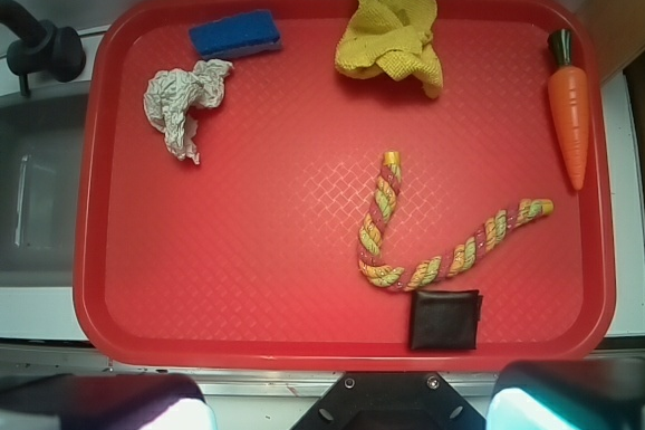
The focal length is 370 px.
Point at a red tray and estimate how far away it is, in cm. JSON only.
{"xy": [334, 327], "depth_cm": 29.1}
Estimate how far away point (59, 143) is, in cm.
32.4
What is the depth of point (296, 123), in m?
0.305
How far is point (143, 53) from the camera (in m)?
0.318
